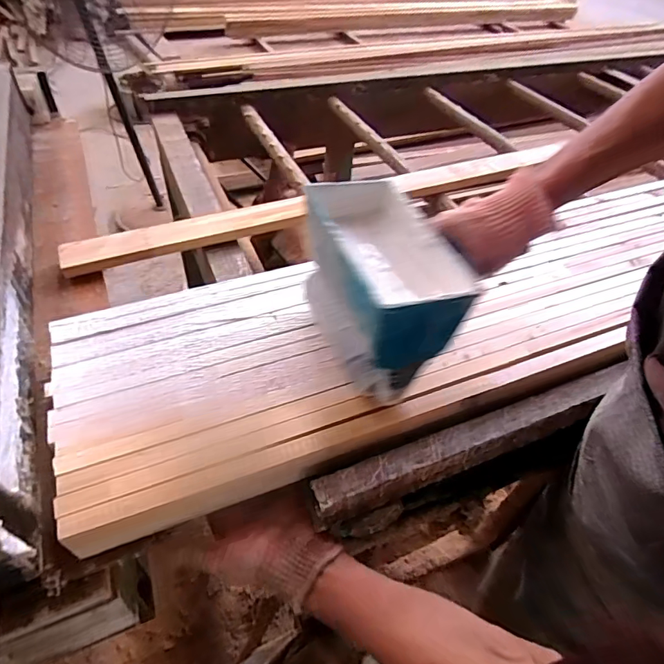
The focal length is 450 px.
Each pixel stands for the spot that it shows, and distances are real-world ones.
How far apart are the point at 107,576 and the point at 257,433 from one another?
0.181m

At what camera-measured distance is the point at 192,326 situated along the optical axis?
20.88 inches

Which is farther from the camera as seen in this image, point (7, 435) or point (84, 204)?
point (84, 204)

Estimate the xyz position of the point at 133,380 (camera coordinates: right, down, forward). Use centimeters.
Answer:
(-20.7, 5.1, 47.3)

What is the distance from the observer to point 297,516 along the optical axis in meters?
0.447

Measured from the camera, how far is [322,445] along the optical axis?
43.7cm

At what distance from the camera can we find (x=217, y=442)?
0.431 m

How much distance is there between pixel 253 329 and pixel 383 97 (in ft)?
3.383

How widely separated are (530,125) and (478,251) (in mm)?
1355

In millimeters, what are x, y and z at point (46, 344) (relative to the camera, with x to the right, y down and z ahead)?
(-362, 16, 576)

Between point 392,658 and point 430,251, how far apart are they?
33.8 centimetres

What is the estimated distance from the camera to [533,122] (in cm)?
152.8

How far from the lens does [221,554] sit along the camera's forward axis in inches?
16.34

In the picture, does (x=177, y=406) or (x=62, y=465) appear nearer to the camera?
(x=62, y=465)

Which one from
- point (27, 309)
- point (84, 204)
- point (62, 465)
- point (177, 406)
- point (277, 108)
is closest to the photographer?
point (62, 465)

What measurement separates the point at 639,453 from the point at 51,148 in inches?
44.28

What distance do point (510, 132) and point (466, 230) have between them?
4.218ft

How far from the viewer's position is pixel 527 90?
1527 mm

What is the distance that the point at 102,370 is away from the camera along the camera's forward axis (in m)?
0.479

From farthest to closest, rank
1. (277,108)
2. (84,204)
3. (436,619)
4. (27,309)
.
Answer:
(277,108) > (84,204) > (27,309) > (436,619)

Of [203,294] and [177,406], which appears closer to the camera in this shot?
[177,406]

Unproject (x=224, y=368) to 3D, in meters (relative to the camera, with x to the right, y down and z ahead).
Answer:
(-0.116, 0.040, 0.490)

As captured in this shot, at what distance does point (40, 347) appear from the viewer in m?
0.570
